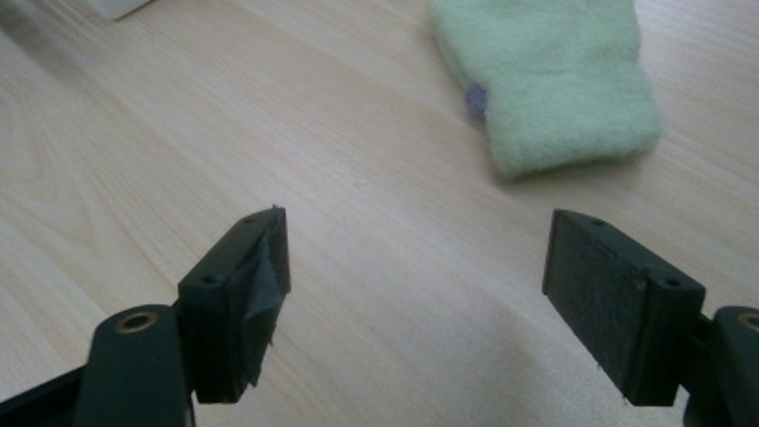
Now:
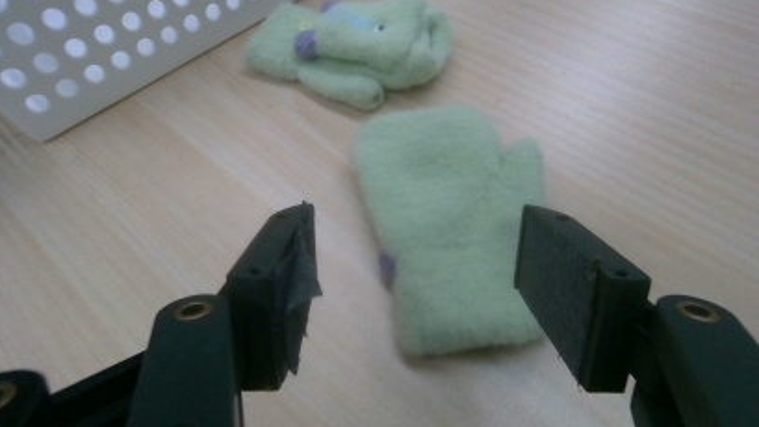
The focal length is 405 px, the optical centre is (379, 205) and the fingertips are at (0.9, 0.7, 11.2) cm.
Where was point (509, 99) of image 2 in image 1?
out of view
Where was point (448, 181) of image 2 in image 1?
[534, 19]
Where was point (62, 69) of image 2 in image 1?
out of view
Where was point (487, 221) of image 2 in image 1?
[577, 52]
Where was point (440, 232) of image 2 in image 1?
[532, 59]
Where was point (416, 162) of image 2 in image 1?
[499, 3]
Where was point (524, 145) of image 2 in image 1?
out of view
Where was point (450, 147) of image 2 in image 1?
out of view
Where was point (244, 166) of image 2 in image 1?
[314, 32]
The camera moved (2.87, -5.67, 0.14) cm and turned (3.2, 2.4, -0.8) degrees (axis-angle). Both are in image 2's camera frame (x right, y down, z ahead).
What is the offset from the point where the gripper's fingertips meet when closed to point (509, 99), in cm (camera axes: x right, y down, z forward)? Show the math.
In image 1: out of view, so can't triangulate
Depth by eye ≈ 22.7 cm
Right of the camera = (x − centre x) × depth / focal length = (509 − 379) × 22.7 / 405 = 7.3 cm
Down from the camera = (y − centre y) × depth / focal length = (99 − 205) × 22.7 / 405 = -5.9 cm
From the fingertips = (right, down, depth) − fingertips = (7.3, -5.9, 22.7) − (0.9, 0.7, 11.2) = (6.4, -6.6, 11.5) cm
Between the fingers? no
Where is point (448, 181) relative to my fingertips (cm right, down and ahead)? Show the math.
In image 1: (534, 19)
Lens distortion: small
Corrected for the turn = (534, 19) rotated by (-3.2, -2.4, 0.8) degrees = (514, 50)
Parallax in y = 50 − 181 = -131 px
Pixels from centre = 50 − 205 = -155 px
Depth = (focal length × move down − pixels from centre × move ahead) / parallax = (405 × (-5.67) − (-155) × 0.14) / (-131) = (-2296.35 − (-21.7)) / (-131) = -2274.65 / (-131) = 17.4 cm
Right of the camera = (x − centre x) × depth / focal length = (448 − 379) × 17.4 / 405 = 3.0 cm
Down from the camera = (y − centre y) × depth / focal length = (181 − 205) × 17.4 / 405 = -1.0 cm
From the fingertips = (right, down, depth) − fingertips = (3.0, -1.0, 17.4) − (0.9, 0.7, 11.2) = (2.1, -1.7, 6.2) cm
Between the fingers? no
